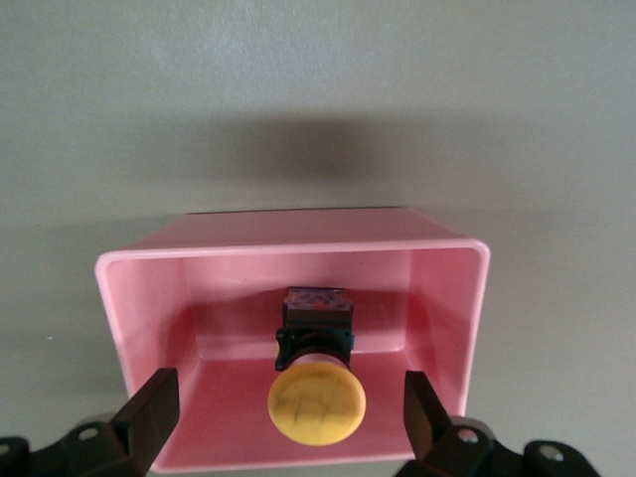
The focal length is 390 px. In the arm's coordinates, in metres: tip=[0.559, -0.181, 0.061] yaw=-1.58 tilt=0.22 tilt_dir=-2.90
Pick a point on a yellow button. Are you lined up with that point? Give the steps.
Yellow button: pixel (316, 402)
Going straight down, the gripper lands at: (295, 380)
Error right in the image ≈ 0.008 m
Error up in the image ≈ 0.002 m
Image right, in the arm's axes = (cos(yaw), sin(yaw)) = (cos(-1.58), sin(-1.58)) = (-0.009, -1.000)
Image up, in the arm's axes = (-sin(yaw), cos(yaw)) = (1.000, -0.009)
Move = error right × image right + error up × image up = 0.008 × (-0.009, -1.000) + 0.002 × (1.000, -0.009) = (0.002, -0.008) m
Target = tip + move = (0.559, -0.181) + (0.002, -0.008) = (0.561, -0.189) m
Distance to move = √(0.002² + (-0.008)²) = 0.008 m
Lined up (within 0.02 m)? 0.008 < 0.02, so yes
